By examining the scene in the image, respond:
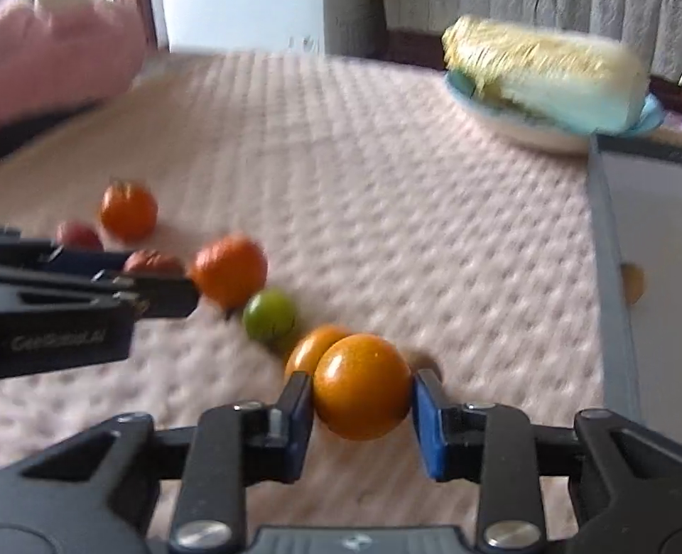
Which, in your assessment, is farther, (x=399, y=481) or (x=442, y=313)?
(x=442, y=313)

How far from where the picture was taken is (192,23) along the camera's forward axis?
2.00 m

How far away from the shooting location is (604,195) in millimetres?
270

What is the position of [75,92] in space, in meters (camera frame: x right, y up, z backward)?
(-0.273, 0.185, -0.467)

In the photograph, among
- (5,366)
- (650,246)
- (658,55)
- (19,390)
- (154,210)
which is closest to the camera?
(5,366)

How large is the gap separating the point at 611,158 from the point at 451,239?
14.7cm

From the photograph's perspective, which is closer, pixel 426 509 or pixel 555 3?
pixel 426 509

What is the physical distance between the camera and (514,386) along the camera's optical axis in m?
0.23

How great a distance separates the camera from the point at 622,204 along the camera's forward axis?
332 millimetres

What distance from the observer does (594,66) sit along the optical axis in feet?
1.21

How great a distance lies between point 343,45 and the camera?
73.41 inches

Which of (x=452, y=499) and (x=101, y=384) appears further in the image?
(x=101, y=384)

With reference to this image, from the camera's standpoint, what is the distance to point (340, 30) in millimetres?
1810

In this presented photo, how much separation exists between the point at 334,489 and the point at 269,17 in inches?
76.97

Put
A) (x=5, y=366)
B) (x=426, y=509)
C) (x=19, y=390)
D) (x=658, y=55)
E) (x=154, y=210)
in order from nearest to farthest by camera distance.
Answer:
1. (x=5, y=366)
2. (x=426, y=509)
3. (x=19, y=390)
4. (x=154, y=210)
5. (x=658, y=55)

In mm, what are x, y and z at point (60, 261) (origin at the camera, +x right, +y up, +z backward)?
(-124, 6, -210)

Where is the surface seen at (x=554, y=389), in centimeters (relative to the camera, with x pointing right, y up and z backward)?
(9.6, -5.2, -22.1)

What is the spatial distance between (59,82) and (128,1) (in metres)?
2.09

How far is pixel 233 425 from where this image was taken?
3.45 inches

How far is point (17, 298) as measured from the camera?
0.13m

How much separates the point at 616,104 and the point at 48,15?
55.3cm

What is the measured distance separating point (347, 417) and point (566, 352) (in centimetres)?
15.0
